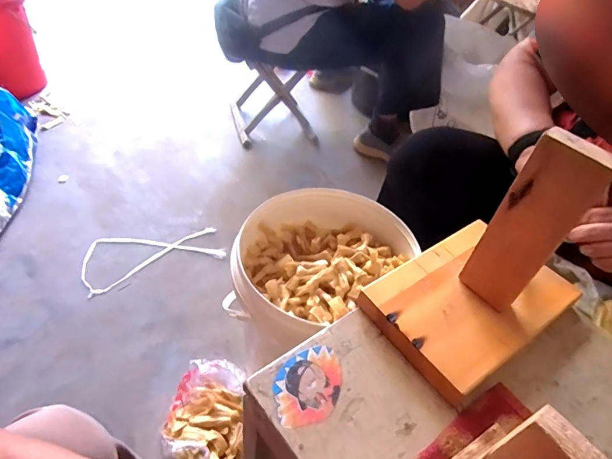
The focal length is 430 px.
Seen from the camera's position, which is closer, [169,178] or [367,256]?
[367,256]

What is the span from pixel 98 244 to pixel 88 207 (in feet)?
0.498

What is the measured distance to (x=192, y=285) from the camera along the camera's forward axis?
1.012m

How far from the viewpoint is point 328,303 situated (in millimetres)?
649

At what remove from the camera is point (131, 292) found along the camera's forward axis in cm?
99.2

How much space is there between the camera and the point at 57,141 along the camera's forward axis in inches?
52.48

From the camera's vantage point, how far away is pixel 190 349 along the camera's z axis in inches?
35.69

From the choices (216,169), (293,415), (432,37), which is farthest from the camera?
(216,169)

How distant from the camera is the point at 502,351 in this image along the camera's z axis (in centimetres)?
43.1

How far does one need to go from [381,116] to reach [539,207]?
1.097 meters

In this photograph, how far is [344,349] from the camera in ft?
1.446

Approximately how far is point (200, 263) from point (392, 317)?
719mm

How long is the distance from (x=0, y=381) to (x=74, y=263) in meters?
0.312

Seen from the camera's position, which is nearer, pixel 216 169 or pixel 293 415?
pixel 293 415

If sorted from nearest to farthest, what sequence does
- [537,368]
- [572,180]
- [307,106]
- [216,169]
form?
[572,180]
[537,368]
[216,169]
[307,106]

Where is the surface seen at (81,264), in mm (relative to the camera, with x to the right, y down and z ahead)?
(-556, 87, 1027)

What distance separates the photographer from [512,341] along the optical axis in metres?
0.442

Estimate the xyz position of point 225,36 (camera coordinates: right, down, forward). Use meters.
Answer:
(-0.242, -0.575, 1.260)

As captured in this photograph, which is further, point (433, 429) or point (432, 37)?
point (432, 37)

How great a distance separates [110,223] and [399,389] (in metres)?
0.962

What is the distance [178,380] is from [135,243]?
1.360ft

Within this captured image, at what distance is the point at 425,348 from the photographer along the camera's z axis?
42.5cm

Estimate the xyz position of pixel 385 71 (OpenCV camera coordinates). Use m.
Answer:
(0.240, -0.484, 1.322)
